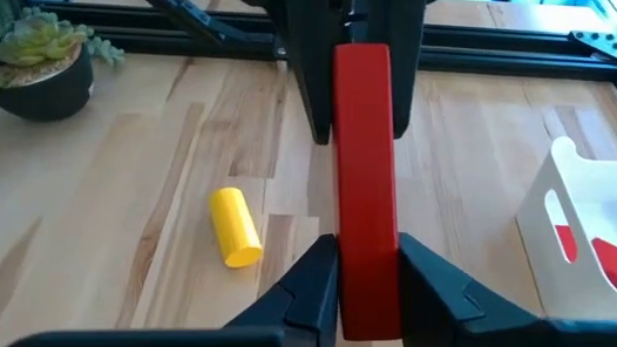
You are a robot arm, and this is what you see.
Of the point at (605, 208) and the point at (599, 53), the one farther from the camera is the point at (599, 53).
Of the point at (15, 249) and the point at (196, 136), the one farther from the camera is the point at (196, 136).
Of the point at (425, 142) and the point at (130, 226), the one farther from the camera is the point at (425, 142).
The range from the camera to the point at (141, 19) is 50 centimeters.
The real-world distance between the point at (130, 226) and the point at (605, 208) is approximately 43 centimeters.
